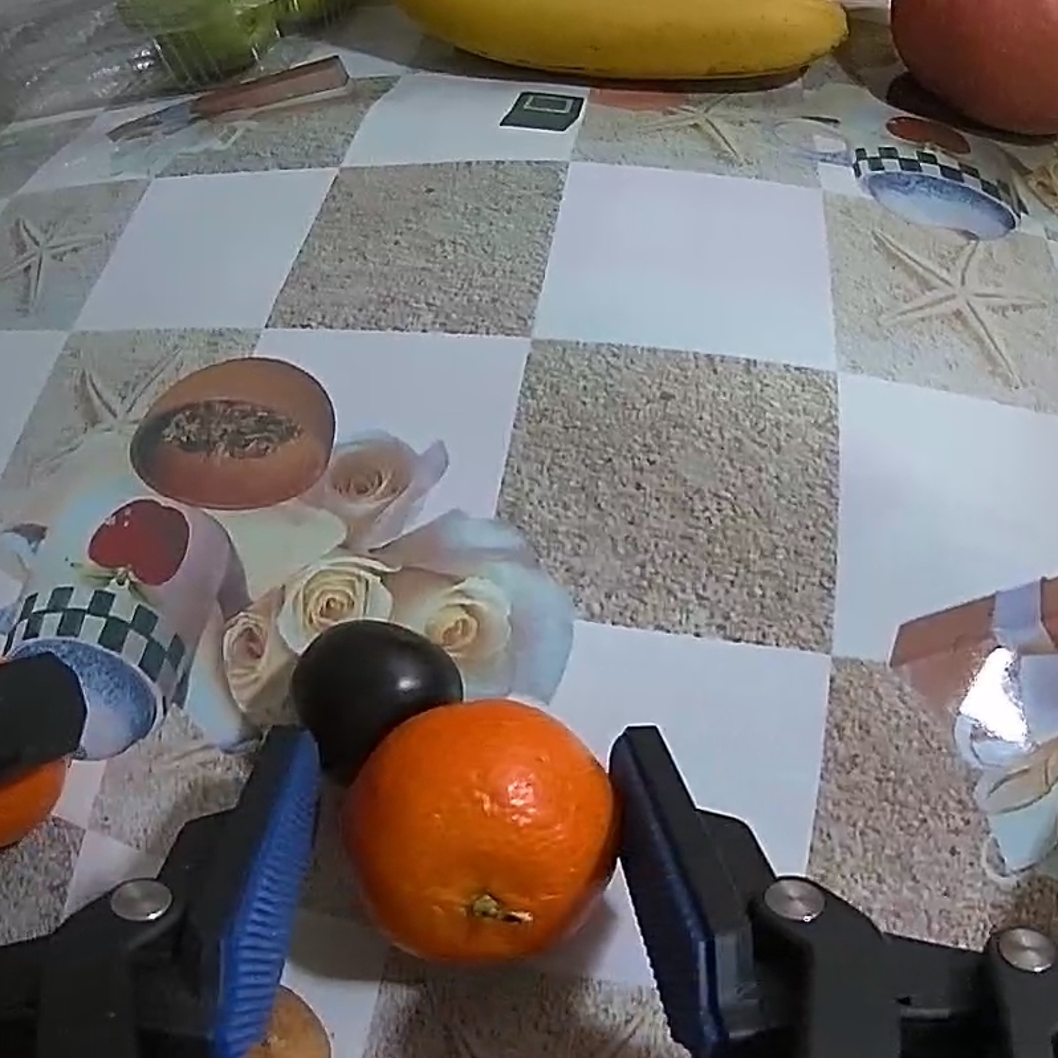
Question: Confirm or deny: the large orange at 477,821 is wider than 6 cm. True or false?
Answer: false

Question: Please compute the straight-line distance between the small orange at 7,809 and the large orange at 477,821. Use a full sentence.
Answer: The estimated distance from the large orange at 477,821 to the small orange at 7,809 is 8.9 cm.

Question: How far into the scene is the small orange at 7,809, counting from the camera? Use a full sentence.
Answer: The camera is separated from the small orange at 7,809 by 12.5 cm.

Question: How far into the scene is the large orange at 477,821, counting from the camera? Use a full sentence.
Answer: The depth at the large orange at 477,821 is 10.0 cm.

